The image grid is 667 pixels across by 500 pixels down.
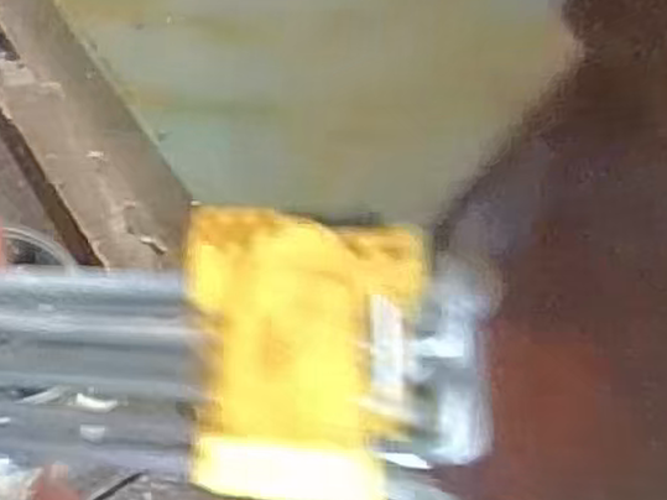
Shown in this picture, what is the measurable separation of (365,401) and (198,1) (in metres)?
0.396

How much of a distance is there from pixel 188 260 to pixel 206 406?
35mm

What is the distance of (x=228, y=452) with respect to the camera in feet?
0.611

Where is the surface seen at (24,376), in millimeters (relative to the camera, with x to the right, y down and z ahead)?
(-74, 31, 205)

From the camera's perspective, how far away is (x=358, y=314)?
0.192 m

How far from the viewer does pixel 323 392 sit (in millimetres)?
186

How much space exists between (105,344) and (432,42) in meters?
0.404

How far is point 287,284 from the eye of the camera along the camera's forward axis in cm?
19.7

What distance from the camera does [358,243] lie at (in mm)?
201

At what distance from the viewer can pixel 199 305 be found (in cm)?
20.2

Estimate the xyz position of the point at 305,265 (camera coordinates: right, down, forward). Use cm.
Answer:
(-0.7, 0.3, 19.9)

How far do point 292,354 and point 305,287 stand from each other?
15mm

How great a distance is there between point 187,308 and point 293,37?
14.49 inches

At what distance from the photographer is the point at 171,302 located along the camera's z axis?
8.07 inches

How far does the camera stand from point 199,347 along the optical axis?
7.79 inches

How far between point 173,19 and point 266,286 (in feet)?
1.202

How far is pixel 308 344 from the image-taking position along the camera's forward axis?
19.1 centimetres

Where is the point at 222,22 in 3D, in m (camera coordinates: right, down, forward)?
(-0.067, -0.136, 0.530)
